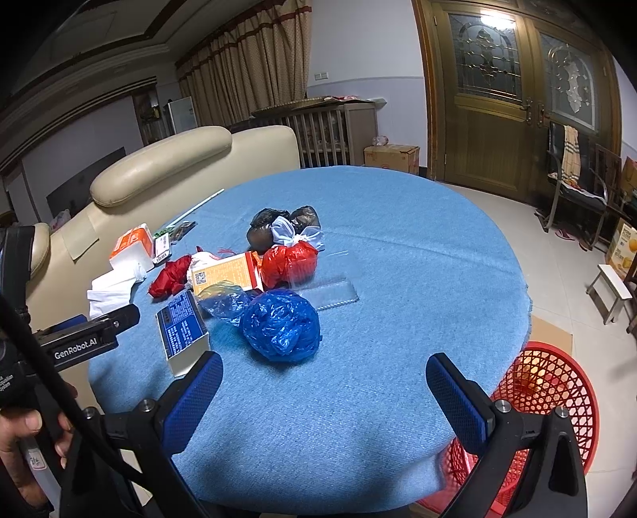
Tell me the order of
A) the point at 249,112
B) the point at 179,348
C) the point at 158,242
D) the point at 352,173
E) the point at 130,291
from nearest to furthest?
1. the point at 179,348
2. the point at 130,291
3. the point at 158,242
4. the point at 352,173
5. the point at 249,112

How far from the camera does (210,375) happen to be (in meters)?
0.092

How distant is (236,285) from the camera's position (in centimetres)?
26.2

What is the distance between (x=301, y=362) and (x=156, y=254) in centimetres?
41.4

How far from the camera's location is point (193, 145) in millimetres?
609

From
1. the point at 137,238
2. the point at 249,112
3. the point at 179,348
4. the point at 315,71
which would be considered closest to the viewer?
the point at 179,348

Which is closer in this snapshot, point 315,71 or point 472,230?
point 472,230

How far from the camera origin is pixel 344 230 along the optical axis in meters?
0.415

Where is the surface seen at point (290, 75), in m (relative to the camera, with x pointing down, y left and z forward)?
(-2.510, 0.384, 2.192)

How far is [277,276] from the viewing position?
0.296 m

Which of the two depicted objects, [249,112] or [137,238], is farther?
[249,112]

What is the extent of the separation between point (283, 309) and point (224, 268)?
0.372 ft

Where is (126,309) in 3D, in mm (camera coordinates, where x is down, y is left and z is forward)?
(23, 161, 155)

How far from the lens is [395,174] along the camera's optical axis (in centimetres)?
63.8

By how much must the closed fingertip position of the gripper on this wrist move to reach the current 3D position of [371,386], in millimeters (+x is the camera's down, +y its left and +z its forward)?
(57, -43, 71)

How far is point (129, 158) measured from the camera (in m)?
0.479

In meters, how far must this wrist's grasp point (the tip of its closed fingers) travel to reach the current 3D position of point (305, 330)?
0.084

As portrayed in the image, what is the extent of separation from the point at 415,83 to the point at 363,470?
8.858ft

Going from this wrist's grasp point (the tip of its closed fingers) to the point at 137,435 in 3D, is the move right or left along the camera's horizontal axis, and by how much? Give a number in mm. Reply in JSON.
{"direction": "left", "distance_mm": 55}

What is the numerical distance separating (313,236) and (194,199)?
1.886ft

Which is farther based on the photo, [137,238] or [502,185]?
[502,185]

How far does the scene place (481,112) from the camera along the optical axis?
1.526 meters

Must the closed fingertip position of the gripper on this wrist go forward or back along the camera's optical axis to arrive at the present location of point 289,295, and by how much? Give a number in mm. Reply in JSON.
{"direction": "forward", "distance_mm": 92}

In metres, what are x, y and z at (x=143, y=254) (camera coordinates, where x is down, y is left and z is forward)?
(-0.053, 0.357, 0.395)

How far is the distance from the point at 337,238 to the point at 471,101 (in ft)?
7.866

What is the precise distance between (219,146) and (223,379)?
77.3cm

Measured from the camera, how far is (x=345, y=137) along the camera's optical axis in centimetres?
185.1
